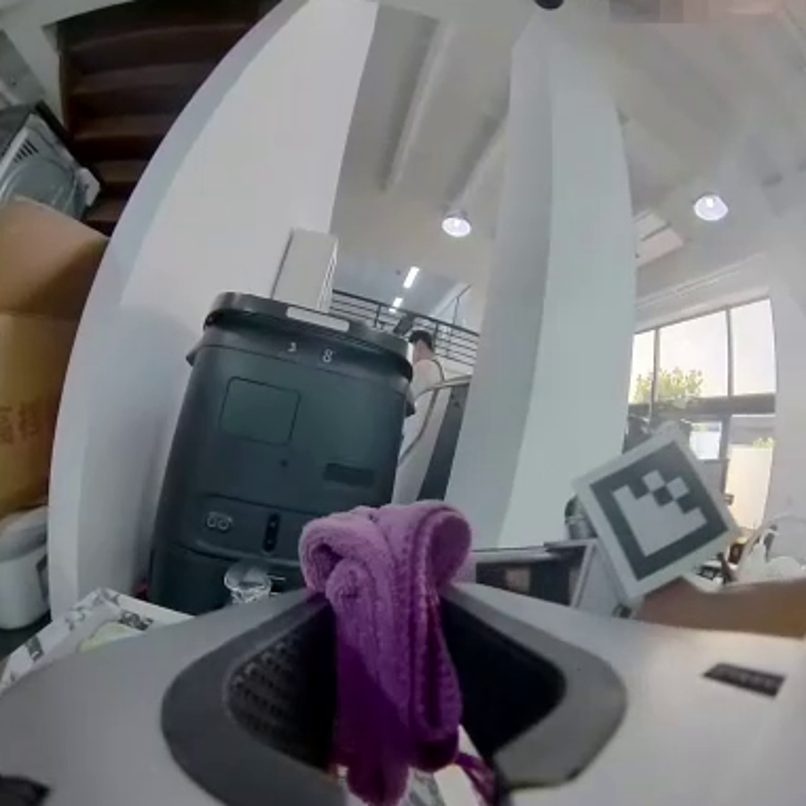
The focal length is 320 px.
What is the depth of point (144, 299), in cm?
60.7
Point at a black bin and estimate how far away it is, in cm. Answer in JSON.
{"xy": [286, 434], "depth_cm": 66.8}
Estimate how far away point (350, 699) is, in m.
0.09
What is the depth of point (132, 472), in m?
0.70
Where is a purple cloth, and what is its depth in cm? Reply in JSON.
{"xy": [381, 568], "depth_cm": 9.1}
